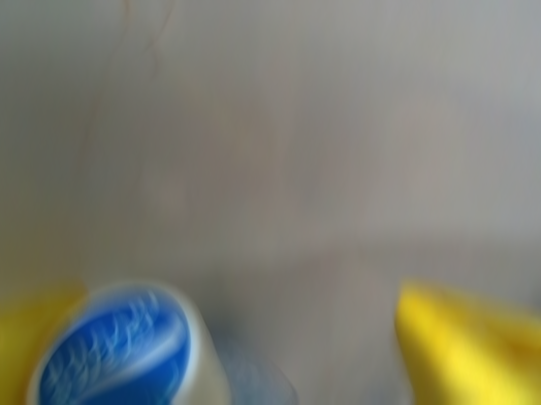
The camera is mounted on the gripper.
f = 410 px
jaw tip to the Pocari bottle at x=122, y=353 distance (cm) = 4
